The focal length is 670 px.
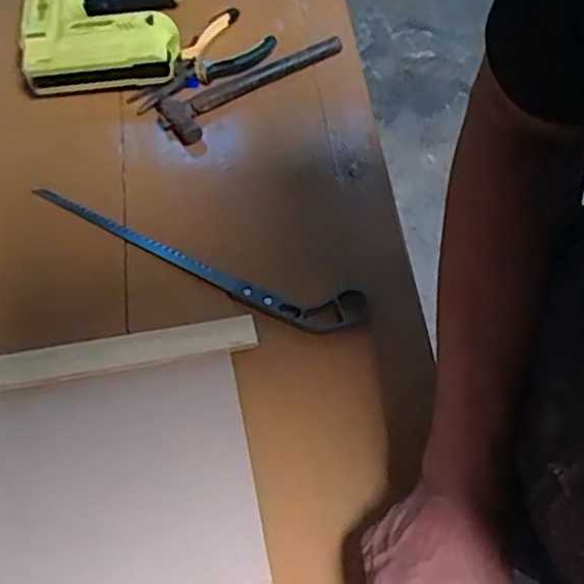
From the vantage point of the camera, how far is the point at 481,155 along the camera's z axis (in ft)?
1.341

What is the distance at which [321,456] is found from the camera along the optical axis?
1.667ft

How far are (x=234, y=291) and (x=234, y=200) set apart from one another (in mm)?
170

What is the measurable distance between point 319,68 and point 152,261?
0.897ft

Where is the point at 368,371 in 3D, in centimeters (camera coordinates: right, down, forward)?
(6.2, 6.5, 53.5)

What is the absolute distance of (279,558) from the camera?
47.0cm

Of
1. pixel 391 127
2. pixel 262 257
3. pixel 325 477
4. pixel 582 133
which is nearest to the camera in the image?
pixel 582 133

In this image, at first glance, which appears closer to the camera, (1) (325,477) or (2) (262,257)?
(1) (325,477)

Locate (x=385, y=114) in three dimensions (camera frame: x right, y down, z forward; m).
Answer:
(0.240, -0.448, 1.695)

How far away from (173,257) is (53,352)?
12.6cm

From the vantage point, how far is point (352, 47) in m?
0.713

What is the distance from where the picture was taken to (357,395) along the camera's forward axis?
1.729 feet

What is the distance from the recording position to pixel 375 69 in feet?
5.771

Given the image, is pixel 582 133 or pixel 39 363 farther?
pixel 39 363

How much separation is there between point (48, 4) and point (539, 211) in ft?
1.740

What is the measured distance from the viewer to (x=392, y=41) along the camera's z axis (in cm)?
183.2

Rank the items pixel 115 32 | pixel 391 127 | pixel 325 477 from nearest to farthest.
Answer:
pixel 325 477
pixel 115 32
pixel 391 127

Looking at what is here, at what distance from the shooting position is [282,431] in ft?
1.706

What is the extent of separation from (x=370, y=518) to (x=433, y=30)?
65.79 inches

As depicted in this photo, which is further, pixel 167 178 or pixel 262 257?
pixel 262 257

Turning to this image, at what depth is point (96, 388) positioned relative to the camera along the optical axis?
0.543 metres

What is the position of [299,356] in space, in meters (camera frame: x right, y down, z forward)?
(0.007, 0.053, 0.545)

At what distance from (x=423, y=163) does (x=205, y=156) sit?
105.2cm
